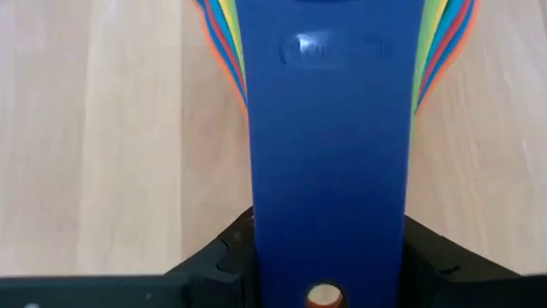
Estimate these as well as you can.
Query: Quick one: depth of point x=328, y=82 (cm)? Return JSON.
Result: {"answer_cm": 6.1}
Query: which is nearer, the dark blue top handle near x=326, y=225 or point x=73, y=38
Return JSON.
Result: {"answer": "dark blue top handle near x=326, y=225"}
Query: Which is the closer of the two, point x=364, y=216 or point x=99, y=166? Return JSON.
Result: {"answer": "point x=364, y=216"}
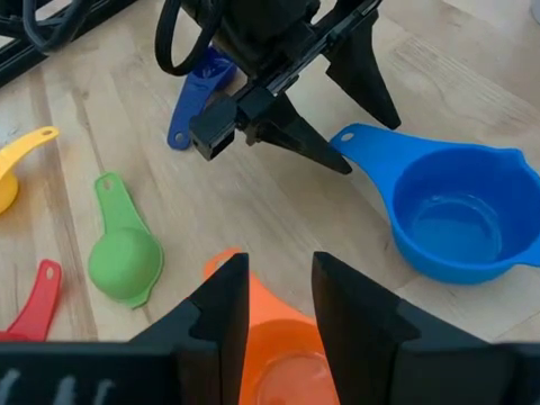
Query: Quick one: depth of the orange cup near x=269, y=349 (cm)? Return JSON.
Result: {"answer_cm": 22.6}
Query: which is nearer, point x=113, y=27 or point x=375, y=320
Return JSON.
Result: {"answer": "point x=375, y=320"}
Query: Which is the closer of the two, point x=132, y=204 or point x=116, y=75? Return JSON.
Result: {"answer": "point x=132, y=204"}
